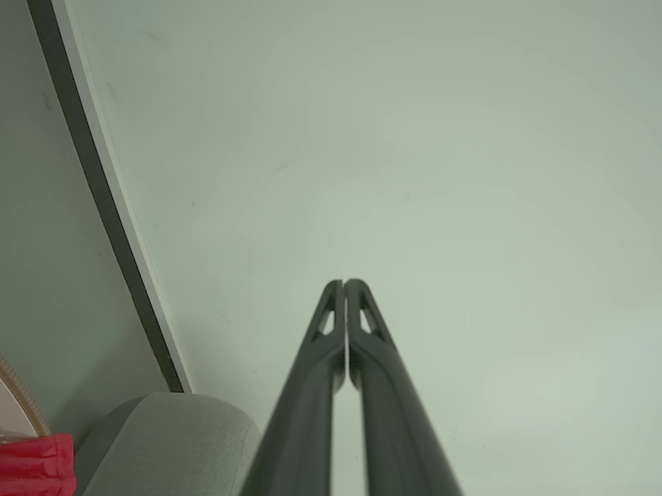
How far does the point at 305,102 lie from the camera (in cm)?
56.8

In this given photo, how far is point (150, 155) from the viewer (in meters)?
0.624

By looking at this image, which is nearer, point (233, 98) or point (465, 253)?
point (233, 98)

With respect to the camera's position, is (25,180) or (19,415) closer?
(19,415)

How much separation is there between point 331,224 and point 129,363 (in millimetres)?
579

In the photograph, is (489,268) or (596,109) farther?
(489,268)

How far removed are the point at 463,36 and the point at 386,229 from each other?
339mm

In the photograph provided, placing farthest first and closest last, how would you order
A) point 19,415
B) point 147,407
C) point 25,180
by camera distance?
point 147,407 > point 25,180 > point 19,415

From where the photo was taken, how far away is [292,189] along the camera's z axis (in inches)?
25.26

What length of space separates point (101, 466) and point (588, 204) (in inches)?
38.65

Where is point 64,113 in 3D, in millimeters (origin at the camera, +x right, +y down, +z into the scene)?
(-469, -238, 592)

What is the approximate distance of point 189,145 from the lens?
24.11 inches

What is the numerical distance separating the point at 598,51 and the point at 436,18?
0.261m

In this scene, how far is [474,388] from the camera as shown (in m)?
0.883

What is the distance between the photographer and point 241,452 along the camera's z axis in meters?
0.594

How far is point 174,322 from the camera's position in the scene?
2.701 ft

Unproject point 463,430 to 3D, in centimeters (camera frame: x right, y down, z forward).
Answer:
(40.5, 56.0, 98.2)

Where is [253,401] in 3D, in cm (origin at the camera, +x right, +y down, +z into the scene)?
(-22.4, 44.9, 95.8)

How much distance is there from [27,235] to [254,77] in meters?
0.444

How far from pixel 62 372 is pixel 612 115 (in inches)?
41.72

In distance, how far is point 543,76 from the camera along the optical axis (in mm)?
526

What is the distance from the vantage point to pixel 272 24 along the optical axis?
0.517 meters

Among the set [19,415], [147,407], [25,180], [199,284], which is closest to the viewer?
[19,415]
